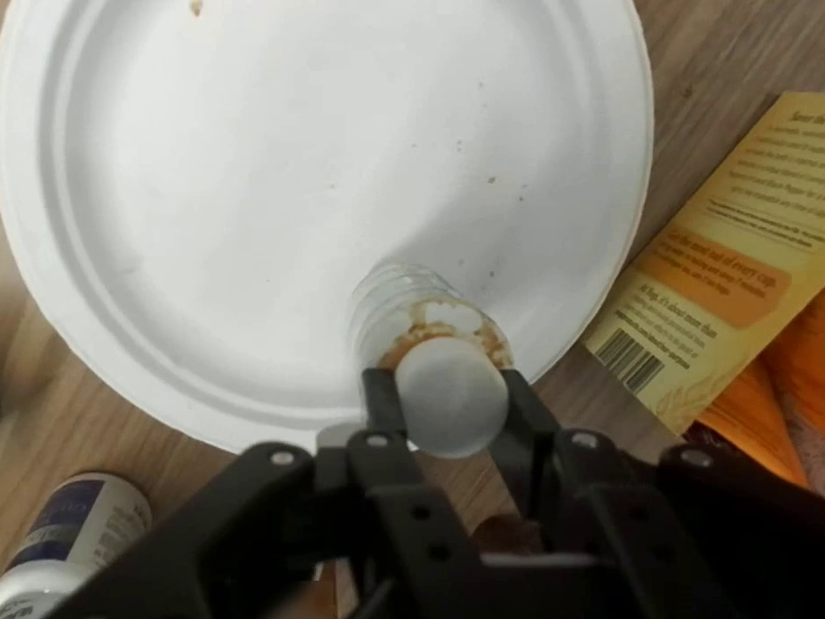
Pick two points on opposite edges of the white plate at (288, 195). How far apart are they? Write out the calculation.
Actual size ≈ 21.6 cm
Edge pixels: (6, 228), (636, 228)
Size in the image = 636 - 6 = 630 px
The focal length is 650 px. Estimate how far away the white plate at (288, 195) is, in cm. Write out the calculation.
Depth = focal length * actual size / size in the image = 650 * 21.6 / 630 = 22.3 cm
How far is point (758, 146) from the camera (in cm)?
22.2
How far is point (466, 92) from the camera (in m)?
0.23
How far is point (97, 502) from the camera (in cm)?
26.2
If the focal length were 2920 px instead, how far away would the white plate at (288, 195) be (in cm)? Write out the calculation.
Depth = focal length * actual size / size in the image = 2920 * 21.6 / 630 = 100.1 cm
